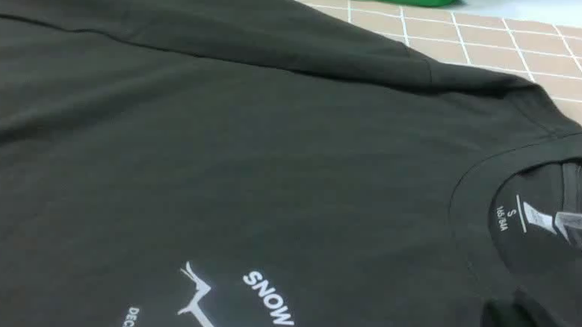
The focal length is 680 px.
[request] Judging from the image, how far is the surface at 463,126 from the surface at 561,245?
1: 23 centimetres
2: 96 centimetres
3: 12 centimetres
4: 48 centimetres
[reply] 3
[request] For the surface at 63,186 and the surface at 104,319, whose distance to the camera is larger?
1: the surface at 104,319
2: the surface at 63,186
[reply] 2
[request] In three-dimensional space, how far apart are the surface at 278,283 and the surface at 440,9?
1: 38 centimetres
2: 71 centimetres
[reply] 1
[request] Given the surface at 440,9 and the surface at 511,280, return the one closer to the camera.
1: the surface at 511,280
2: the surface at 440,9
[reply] 1
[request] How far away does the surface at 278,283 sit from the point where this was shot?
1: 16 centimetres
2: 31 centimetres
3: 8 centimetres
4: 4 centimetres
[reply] 2
